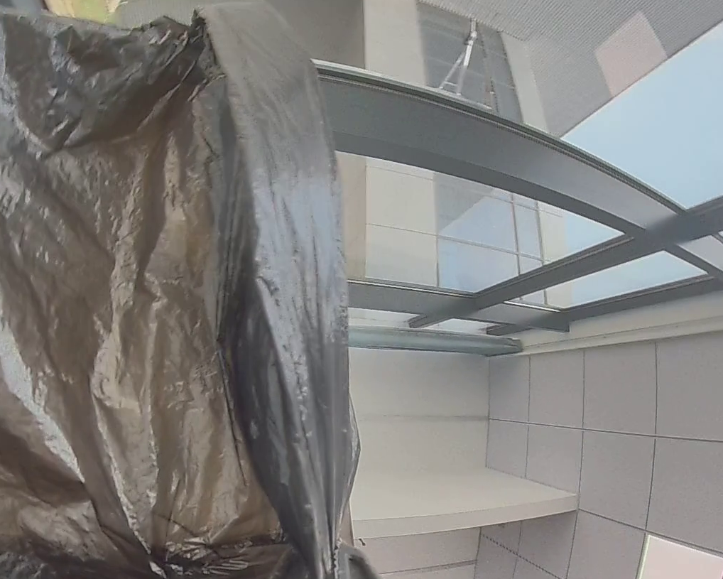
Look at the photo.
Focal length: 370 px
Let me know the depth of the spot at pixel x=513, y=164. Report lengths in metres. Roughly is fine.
0.89 metres
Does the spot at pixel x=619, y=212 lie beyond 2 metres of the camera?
no
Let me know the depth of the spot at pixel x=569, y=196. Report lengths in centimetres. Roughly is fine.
94 centimetres
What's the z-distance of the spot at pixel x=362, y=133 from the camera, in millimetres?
772 millimetres
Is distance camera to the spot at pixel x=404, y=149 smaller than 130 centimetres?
yes
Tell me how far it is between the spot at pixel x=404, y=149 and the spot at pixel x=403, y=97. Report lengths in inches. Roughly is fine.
5 inches
